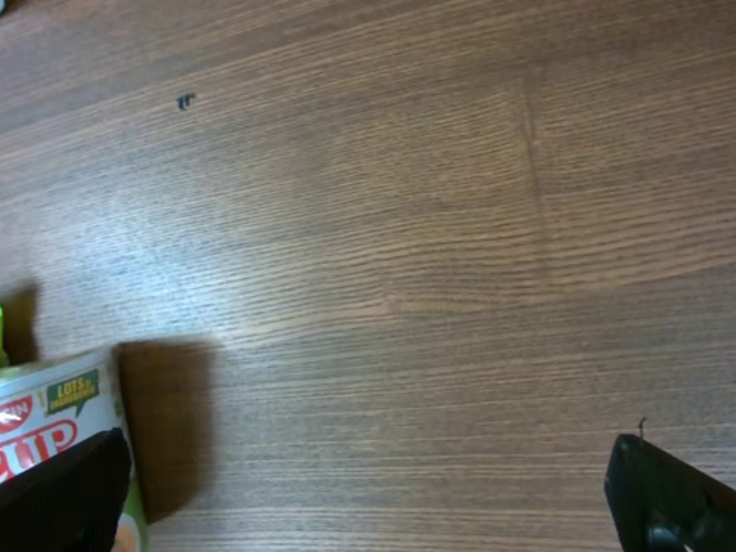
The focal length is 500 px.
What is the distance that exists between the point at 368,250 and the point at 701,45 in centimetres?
17.0

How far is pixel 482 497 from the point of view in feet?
0.76

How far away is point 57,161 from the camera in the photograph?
0.951 feet

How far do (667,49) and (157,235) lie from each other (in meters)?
0.26

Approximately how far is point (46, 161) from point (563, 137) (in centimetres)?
28.7

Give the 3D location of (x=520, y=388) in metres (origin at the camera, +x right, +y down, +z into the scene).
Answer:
(0.070, 0.051, 0.227)

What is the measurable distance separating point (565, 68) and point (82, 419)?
0.884ft

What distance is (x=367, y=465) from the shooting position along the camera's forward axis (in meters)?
0.24

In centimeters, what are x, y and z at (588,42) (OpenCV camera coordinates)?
(9.9, -10.5, 22.1)

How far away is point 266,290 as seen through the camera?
0.26m

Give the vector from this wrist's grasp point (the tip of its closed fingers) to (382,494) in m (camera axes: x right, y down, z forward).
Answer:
(0.007, 0.072, 0.147)

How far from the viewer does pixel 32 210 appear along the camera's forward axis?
0.29m

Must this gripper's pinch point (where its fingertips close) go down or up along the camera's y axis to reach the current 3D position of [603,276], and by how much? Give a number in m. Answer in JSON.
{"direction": "up", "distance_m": 0.034}

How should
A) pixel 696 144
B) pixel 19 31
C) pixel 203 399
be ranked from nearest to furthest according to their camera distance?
1. pixel 696 144
2. pixel 203 399
3. pixel 19 31

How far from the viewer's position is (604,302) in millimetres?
218

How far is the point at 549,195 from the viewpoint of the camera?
224 millimetres

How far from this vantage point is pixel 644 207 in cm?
21.5

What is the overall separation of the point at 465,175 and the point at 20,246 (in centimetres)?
26.3

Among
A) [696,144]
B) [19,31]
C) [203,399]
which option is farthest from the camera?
[19,31]

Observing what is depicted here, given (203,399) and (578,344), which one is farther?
(203,399)

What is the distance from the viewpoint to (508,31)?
229mm

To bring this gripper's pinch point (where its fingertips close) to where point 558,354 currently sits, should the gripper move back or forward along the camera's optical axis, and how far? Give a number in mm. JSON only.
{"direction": "forward", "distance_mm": 128}

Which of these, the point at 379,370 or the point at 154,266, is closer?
the point at 379,370

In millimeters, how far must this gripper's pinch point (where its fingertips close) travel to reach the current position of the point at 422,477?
157

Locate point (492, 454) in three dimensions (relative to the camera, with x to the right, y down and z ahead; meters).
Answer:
(0.058, 0.083, 0.229)

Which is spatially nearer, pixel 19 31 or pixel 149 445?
pixel 149 445

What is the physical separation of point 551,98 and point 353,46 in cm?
9.9
